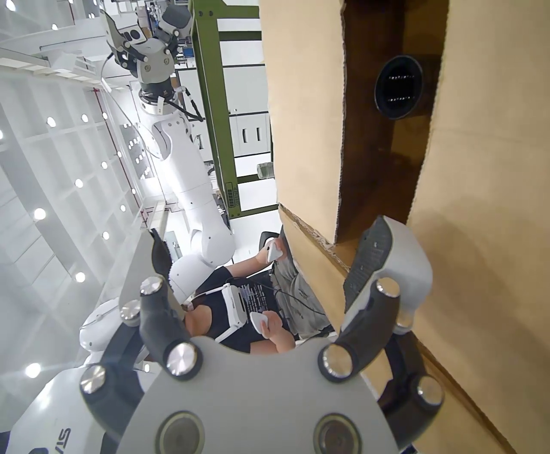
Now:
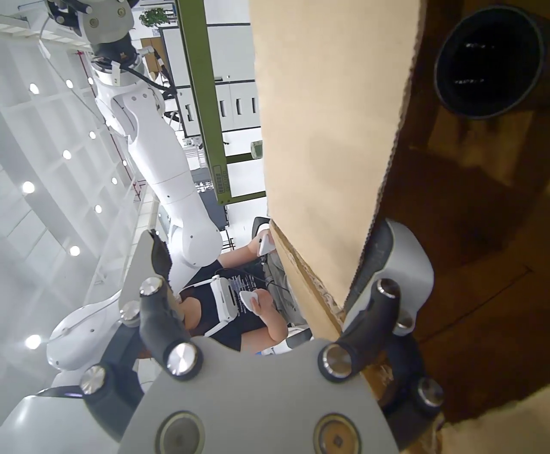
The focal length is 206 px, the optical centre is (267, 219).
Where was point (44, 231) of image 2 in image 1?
[51, 256]
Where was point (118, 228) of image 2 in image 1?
[124, 255]
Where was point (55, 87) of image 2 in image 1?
[71, 121]
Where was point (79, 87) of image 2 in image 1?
[94, 121]
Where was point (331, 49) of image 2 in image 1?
[312, 87]
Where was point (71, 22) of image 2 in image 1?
[132, 67]
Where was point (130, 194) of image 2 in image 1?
[138, 221]
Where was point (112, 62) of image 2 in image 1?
[159, 97]
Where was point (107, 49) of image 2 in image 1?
[154, 88]
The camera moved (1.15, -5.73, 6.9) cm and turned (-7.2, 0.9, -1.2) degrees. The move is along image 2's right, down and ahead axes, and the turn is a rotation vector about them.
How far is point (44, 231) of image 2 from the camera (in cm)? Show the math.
In image 1: (51, 256)
Lens distortion: too large to triangulate
Depth by eye: about 387.7 cm
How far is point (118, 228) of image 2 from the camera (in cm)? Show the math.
In image 1: (124, 255)
Lens distortion: small
Without the rotation = (124, 255) rotated by (7.2, -0.9, 1.2) degrees = (121, 226)
Parallax in x = 121 - 118 = 3 px, too small to triangulate
Depth by eye: about 574.6 cm
